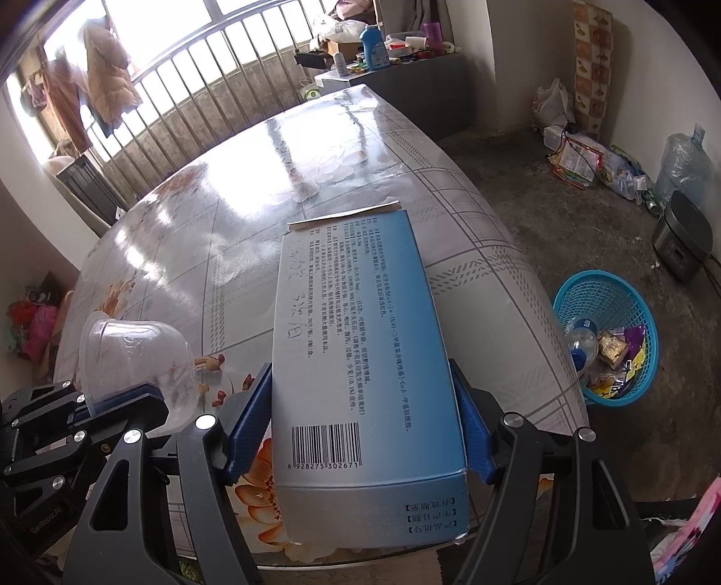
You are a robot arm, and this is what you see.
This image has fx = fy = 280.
quick q: the spot at (290,322) under 0.08 m from the cam? No
Depth reading at the spot at (493,225)? (in m) The spot at (493,225) sits about 0.182 m away.
In this photo, does the spot at (515,261) lie less than 0.3 m from the point the shot was taken from? Yes
Give me the depth of the spot at (427,157). (in m) That's 0.233 m.
